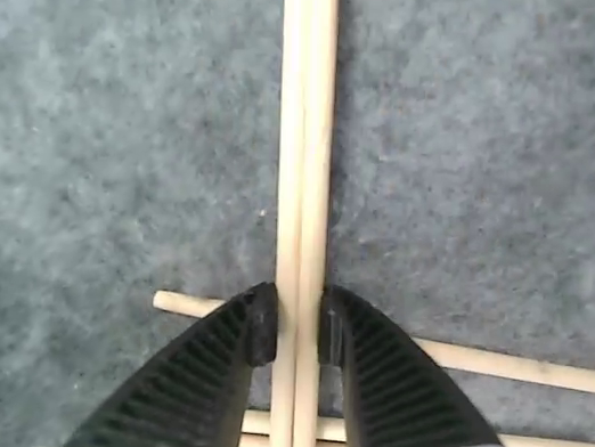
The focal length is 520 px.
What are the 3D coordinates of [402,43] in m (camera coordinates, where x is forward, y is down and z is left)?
(0.125, -0.044, -0.026)

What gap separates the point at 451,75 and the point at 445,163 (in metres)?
0.02

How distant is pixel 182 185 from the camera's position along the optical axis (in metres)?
0.14

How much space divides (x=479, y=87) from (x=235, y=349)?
85mm

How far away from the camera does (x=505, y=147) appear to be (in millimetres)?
130

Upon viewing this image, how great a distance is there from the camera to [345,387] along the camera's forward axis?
0.10 m

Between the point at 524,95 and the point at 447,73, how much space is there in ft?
0.07

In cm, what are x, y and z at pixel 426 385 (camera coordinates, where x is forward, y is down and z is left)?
(9.5, 3.0, -2.4)

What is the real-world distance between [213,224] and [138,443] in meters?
0.07

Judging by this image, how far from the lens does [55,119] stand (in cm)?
13.9

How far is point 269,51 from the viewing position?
0.13 m

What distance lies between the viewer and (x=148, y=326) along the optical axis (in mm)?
154

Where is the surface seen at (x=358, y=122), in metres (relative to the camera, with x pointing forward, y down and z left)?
(0.133, -0.026, -0.016)

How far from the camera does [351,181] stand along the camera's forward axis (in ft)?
0.45

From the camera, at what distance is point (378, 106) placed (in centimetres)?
13.1

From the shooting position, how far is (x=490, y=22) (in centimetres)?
12.1

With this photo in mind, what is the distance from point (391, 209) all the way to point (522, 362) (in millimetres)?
57

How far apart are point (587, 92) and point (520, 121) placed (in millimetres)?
17
